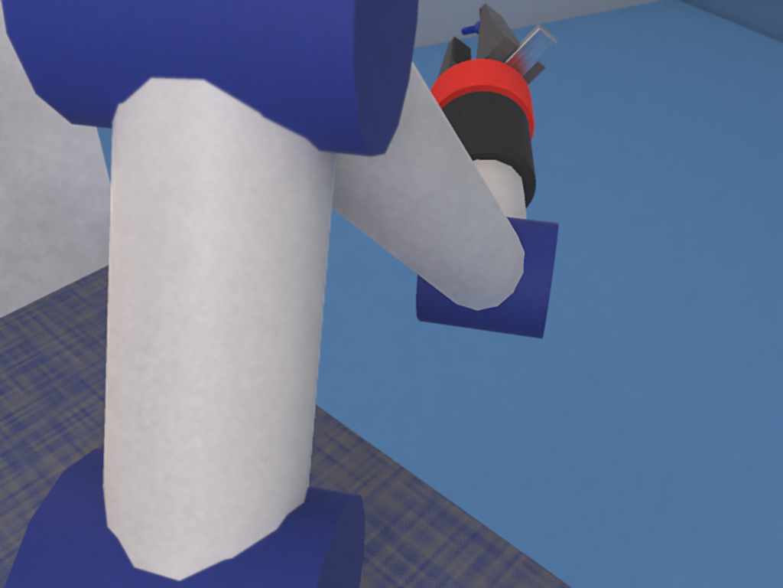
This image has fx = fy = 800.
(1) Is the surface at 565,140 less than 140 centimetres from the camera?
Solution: no
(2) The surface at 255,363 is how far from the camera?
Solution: 16.6 centimetres
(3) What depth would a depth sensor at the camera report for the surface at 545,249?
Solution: 40.6 centimetres
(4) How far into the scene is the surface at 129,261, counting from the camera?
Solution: 16.4 centimetres
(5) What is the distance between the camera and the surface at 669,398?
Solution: 174.8 centimetres
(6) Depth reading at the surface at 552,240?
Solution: 40.9 centimetres
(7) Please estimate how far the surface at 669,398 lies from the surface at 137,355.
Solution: 173.0 centimetres
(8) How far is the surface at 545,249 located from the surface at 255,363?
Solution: 26.6 centimetres
